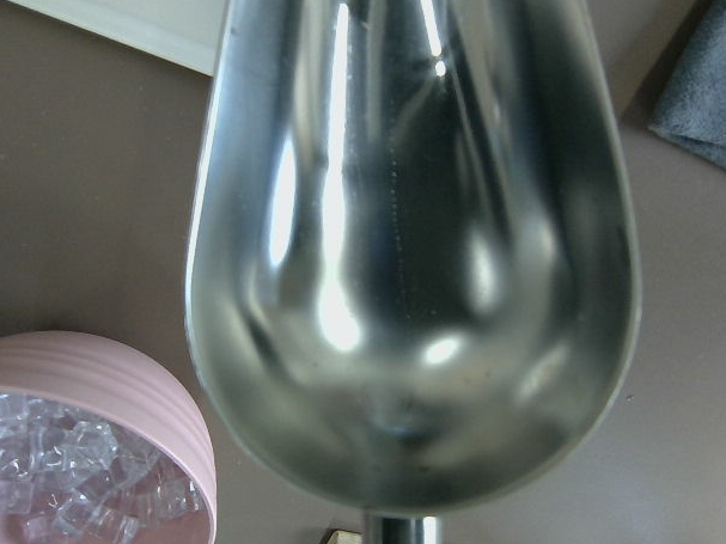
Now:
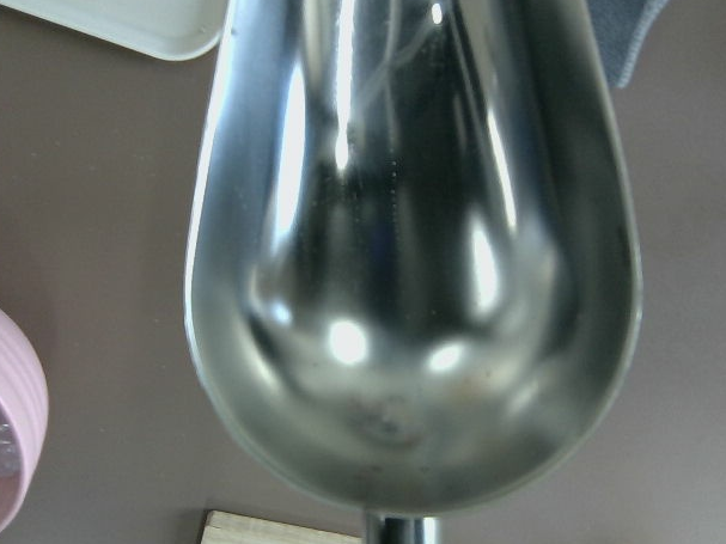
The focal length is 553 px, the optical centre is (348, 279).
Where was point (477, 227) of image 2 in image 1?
moved
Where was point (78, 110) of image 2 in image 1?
hidden
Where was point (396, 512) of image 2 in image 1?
moved
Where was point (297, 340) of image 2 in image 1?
moved
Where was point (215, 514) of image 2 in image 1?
[340, 534]
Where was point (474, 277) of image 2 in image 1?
moved
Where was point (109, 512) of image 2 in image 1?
[235, 528]
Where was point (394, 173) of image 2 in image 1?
moved
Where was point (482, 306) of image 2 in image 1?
moved
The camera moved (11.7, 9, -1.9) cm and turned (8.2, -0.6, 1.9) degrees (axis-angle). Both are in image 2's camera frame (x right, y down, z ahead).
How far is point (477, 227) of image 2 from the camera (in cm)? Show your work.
Match in image 1: it moved, so can't triangulate
Depth ≈ 13.3 cm
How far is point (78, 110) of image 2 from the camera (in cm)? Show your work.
Match in image 1: hidden, so can't triangulate
Depth ≈ 32.8 cm
